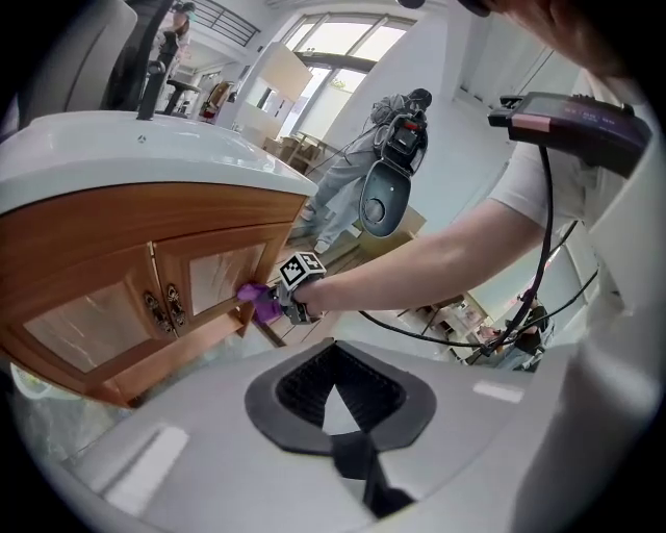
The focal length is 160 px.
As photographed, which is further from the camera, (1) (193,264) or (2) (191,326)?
(2) (191,326)

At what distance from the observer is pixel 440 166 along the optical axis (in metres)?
1.734

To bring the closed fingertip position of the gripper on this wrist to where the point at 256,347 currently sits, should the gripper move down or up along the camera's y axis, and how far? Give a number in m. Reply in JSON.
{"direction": "down", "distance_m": 0.397}

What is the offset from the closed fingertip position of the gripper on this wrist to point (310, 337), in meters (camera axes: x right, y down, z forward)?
(-0.138, 0.378, 0.750)

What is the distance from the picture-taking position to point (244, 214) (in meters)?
0.240

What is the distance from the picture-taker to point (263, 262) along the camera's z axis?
0.399m

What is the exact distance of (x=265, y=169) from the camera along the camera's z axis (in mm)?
223

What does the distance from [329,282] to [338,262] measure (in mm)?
1368

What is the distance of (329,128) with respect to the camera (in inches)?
85.35

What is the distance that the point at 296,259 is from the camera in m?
0.337

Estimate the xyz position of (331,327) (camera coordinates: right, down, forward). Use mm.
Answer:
(-9, 425, 1004)

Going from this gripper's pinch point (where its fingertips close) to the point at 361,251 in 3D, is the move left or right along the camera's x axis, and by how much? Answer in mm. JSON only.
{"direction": "right", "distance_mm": 431}

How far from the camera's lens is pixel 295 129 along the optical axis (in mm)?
2632

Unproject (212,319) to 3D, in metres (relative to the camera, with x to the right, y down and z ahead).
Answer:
(-0.325, 0.150, 0.351)

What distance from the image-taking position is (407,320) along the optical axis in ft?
6.141

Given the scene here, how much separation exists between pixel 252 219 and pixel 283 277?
140 millimetres

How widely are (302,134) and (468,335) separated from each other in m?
4.067

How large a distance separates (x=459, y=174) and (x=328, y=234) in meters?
2.076

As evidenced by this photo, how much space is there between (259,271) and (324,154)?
2.523m

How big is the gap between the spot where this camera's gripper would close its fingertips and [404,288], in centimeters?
16.1

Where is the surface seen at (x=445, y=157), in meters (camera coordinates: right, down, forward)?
(1.584, -1.493, 1.663)

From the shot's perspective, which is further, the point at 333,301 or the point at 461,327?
the point at 461,327

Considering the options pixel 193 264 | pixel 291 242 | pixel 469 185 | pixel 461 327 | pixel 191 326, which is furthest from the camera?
pixel 461 327

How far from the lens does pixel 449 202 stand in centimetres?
184.2

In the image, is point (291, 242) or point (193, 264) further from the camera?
point (291, 242)

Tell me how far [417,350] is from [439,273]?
1789mm

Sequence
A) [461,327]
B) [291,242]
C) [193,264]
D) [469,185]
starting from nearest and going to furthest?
1. [193,264]
2. [291,242]
3. [469,185]
4. [461,327]
